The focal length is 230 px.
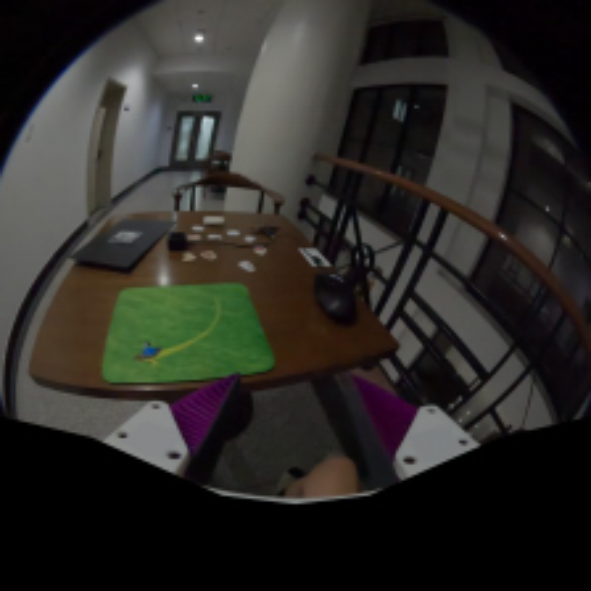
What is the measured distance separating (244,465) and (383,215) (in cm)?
496.7

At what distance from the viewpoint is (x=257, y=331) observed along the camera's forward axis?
360 mm

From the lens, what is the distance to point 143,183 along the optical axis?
396.6cm

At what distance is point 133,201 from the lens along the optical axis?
2.913m

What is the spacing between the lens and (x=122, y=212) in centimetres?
247.8

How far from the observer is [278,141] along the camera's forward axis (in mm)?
1384

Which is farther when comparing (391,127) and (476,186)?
(391,127)

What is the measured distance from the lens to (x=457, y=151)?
7.656ft

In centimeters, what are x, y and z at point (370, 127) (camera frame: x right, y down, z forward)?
(176.6, -393.6, 416.7)

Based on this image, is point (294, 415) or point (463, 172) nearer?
point (294, 415)

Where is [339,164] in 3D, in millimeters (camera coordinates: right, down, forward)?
(262, -789, 1231)

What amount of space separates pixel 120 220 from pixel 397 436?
2.891ft

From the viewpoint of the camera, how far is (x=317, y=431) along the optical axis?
0.935m

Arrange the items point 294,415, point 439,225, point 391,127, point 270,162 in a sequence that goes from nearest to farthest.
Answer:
1. point 439,225
2. point 294,415
3. point 270,162
4. point 391,127

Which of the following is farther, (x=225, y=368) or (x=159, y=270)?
(x=159, y=270)

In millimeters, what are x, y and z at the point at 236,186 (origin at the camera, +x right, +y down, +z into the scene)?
(-395, -719, 1375)

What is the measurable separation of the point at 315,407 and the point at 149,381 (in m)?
0.965

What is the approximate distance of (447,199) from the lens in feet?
2.044

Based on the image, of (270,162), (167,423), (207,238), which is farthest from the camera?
(270,162)

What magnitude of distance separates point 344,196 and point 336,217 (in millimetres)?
144

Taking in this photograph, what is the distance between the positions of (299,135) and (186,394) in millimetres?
1689

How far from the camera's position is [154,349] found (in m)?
0.275

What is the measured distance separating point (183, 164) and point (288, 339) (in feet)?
22.922
